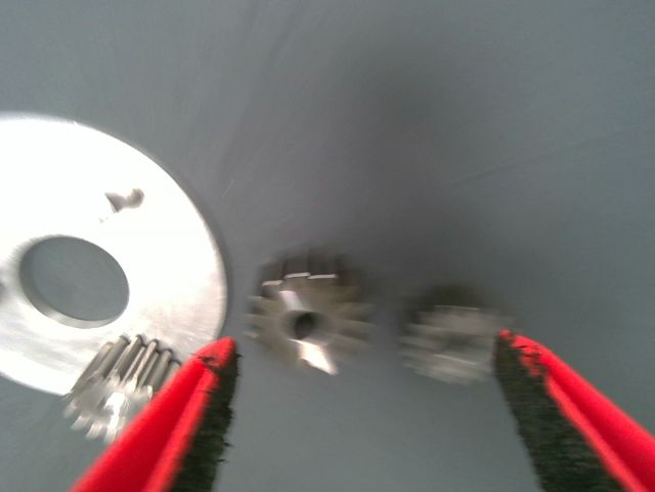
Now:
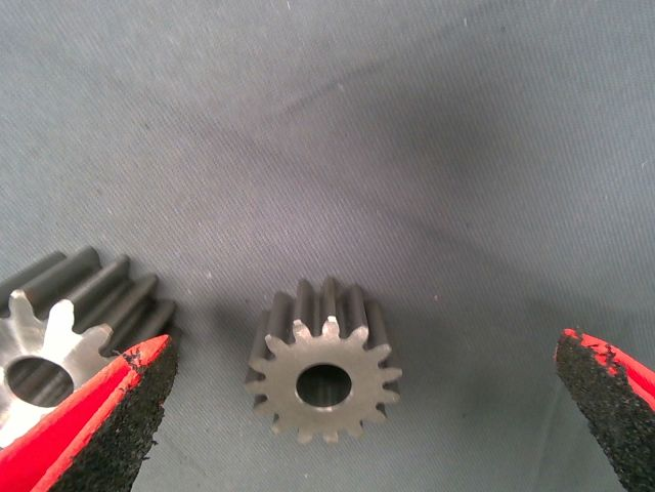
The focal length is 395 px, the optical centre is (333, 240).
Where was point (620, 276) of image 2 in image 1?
[615, 301]
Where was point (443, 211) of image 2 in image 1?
[526, 251]
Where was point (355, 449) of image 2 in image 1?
[432, 386]
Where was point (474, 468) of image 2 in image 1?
[501, 407]
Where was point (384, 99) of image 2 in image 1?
[510, 186]
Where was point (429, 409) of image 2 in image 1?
[484, 366]
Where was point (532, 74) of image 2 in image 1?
[594, 183]
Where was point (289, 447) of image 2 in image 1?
[392, 380]
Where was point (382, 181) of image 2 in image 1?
[496, 230]
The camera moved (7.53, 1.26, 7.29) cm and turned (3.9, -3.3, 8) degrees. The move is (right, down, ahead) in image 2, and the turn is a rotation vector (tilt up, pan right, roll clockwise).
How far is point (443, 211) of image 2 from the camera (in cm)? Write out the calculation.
In image 1: (526, 251)
Lens distortion: small
Without the rotation = (526, 251) rotated by (-3.9, 3.3, -8) degrees = (557, 249)
Parallax in x = 557 - 443 = 114 px
Pixels from centre = 557 - 333 = 224 px
Depth = (focal length · move right - pixels from centre · move ahead) / parallax = (395 · 7.53 - 224 · 7.29) / 114 = (2974.35 - 1632.96) / 114 = 1341.39 / 114 = 11.8 cm
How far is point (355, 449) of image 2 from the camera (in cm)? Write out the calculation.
In image 1: (432, 386)
Lens distortion: small
Without the rotation = (432, 386) rotated by (-3.9, 3.3, -8) degrees = (482, 403)
Parallax in x = 482 - 355 = 127 px
Pixels from centre = 482 - 333 = 149 px
Depth = (focal length · move right - pixels from centre · move ahead) / parallax = (395 · 7.53 - 149 · 7.29) / 127 = (2974.35 - 1086.21) / 127 = 1888.14 / 127 = 14.9 cm
